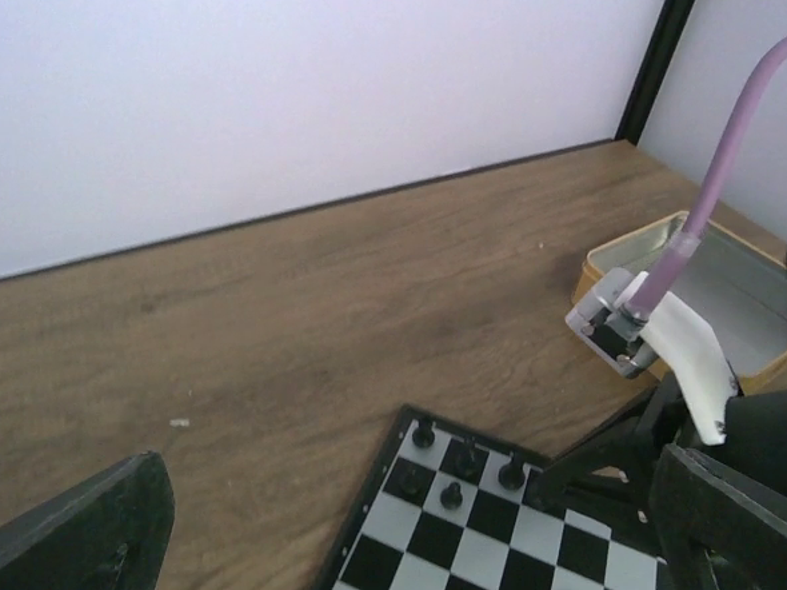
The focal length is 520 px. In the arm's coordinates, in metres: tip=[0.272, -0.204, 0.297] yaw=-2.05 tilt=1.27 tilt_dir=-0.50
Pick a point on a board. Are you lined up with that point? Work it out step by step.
Board: at (406, 550)
Spot straight below the gripper: below the image
Error right in the image ≈ 0.016 m
Error up in the image ≈ 0.094 m
Image right, in the arm's axes = (cos(yaw), sin(yaw)) = (cos(-2.05), sin(-2.05)) = (-0.461, -0.887)
Image up, in the arm's axes = (-sin(yaw), cos(yaw)) = (0.887, -0.461)
Move = error right × image right + error up × image up = 0.016 × (-0.461, -0.887) + 0.094 × (0.887, -0.461) = (0.076, -0.058) m
New position = tip + move = (0.272, -0.204) + (0.076, -0.058) = (0.348, -0.262) m
Distance to move = √(0.076² + (-0.058)²) = 0.096 m
Lined up (within 0.02 m)? 0.096 ≥ 0.02, so no
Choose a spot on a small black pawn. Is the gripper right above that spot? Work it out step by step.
Small black pawn: at (423, 434)
Spot straight below the gripper: below the image
Error right in the image ≈ 0.028 m
Error up in the image ≈ 0.176 m
Image right, in the arm's axes = (cos(yaw), sin(yaw)) = (cos(-2.05), sin(-2.05)) = (-0.461, -0.887)
Image up, in the arm's axes = (-sin(yaw), cos(yaw)) = (0.887, -0.461)
Move = error right × image right + error up × image up = 0.028 × (-0.461, -0.887) + 0.176 × (0.887, -0.461) = (0.143, -0.106) m
New position = tip + move = (0.272, -0.204) + (0.143, -0.106) = (0.415, -0.310) m
Distance to move = √(0.143² + (-0.106)²) = 0.178 m
Lined up (within 0.02 m)? 0.178 ≥ 0.02, so no
